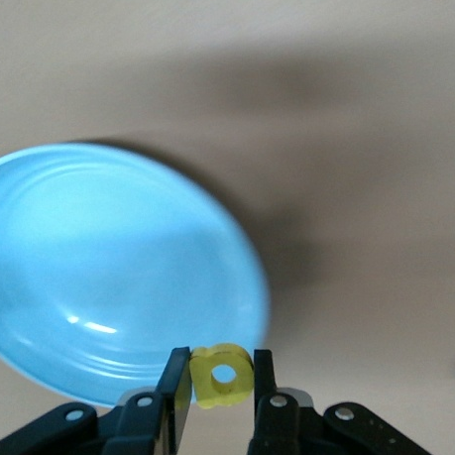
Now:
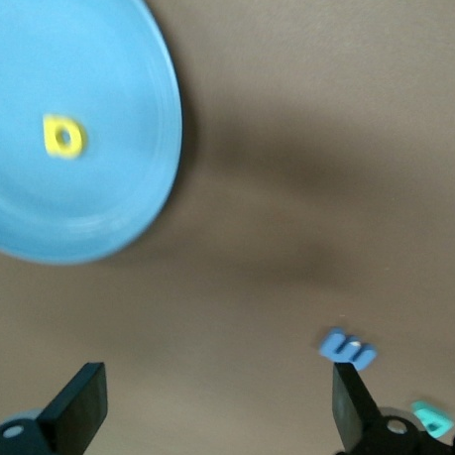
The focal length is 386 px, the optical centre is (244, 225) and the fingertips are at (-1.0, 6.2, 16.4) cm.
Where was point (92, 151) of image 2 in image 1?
[192, 289]
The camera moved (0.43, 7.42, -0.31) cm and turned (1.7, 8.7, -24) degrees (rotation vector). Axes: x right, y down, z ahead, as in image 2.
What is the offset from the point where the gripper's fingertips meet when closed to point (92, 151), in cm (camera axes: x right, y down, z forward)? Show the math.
Same point in image 1: (192, 289)
Lens distortion: small
Corrected for the turn = (192, 289) rotated by (-1.7, -8.7, 24) degrees = (107, 263)
Parallax in y = 263 - 151 = 112 px
Pixels from centre = 263 - 225 = 38 px
Depth = (focal length * move down - pixels from centre * move ahead) / parallax = (386 * 7.42 - 38 * (-0.31)) / 112 = (2864.12 - (-11.78)) / 112 = 2875.9 / 112 = 25.7 cm
Right of the camera ~ -10.2 cm
Down from the camera ~ -5.0 cm
Offset = (right, down, depth) - fingertips = (-10.2, -5.0, 25.7) - (-1.0, 6.2, 16.4) = (-9.2, -11.2, 9.3) cm
Between the fingers? no
